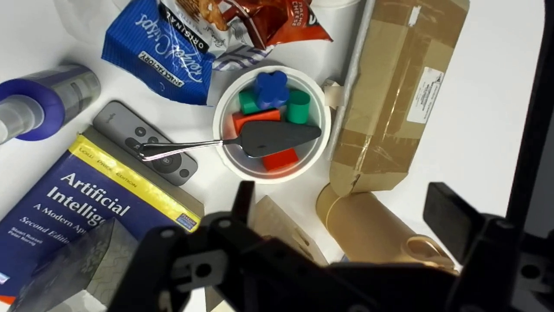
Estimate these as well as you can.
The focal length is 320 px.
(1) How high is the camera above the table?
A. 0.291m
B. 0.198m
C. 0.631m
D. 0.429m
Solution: D
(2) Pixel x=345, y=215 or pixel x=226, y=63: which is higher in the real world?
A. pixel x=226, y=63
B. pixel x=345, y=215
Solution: B
